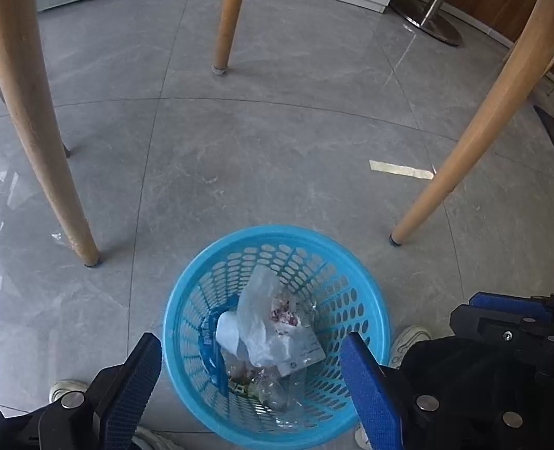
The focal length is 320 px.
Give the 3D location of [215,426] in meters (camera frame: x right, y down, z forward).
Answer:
(-0.057, 0.198, 0.266)

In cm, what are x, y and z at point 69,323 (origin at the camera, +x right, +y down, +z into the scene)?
(-37.4, 17.1, 47.1)

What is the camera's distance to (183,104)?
0.719 meters

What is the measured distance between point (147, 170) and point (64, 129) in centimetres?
27.5

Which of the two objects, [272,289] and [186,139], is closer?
[272,289]

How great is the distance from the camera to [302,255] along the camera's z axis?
405mm

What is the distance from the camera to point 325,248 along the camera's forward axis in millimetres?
376

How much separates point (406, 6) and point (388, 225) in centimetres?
136.9

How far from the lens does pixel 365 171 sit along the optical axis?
2.428 feet

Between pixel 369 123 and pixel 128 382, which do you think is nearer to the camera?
pixel 128 382

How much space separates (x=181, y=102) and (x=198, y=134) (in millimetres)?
120

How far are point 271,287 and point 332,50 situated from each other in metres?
0.868

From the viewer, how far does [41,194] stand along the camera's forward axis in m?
0.558

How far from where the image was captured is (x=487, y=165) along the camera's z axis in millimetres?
885

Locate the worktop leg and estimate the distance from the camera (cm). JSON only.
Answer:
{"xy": [36, 124], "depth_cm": 21.8}

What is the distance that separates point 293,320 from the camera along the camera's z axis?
1.349 feet

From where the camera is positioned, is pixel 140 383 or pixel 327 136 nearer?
pixel 140 383

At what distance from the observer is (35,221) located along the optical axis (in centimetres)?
53.2
